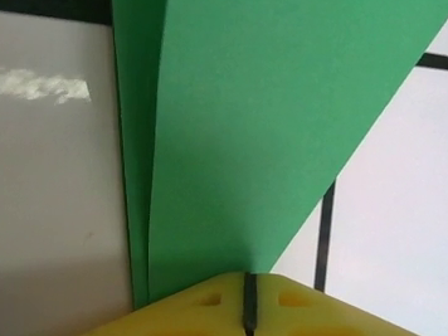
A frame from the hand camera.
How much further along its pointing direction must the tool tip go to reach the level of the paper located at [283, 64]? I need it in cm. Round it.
2

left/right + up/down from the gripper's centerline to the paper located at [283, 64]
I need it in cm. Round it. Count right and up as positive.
+1, +4

